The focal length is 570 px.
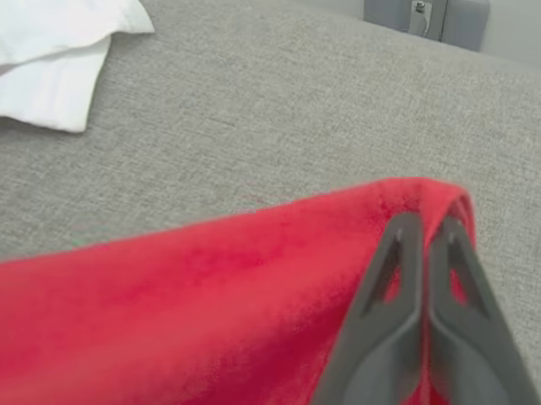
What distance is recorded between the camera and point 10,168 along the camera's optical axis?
22.1 centimetres

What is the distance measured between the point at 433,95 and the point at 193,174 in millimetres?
109

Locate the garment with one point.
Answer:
[69, 370]

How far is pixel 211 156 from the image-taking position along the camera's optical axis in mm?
221

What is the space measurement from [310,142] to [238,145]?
0.090 ft

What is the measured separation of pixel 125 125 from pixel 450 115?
131 mm

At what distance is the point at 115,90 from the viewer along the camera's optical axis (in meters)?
0.249

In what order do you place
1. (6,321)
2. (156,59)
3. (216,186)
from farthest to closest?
(156,59) → (216,186) → (6,321)

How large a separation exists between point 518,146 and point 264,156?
0.104 m

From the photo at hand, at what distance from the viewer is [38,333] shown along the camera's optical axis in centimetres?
16.7

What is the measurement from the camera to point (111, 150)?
0.737ft

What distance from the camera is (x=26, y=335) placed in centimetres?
16.7

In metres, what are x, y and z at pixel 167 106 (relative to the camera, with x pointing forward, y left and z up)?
(0.241, 0.040, 0.039)

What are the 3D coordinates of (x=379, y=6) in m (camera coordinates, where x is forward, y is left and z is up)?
(0.572, -0.111, 0.203)

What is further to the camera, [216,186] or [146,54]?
[146,54]

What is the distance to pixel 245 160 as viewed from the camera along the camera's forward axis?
0.220 meters

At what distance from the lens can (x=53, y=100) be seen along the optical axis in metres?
0.230

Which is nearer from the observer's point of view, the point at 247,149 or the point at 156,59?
the point at 247,149
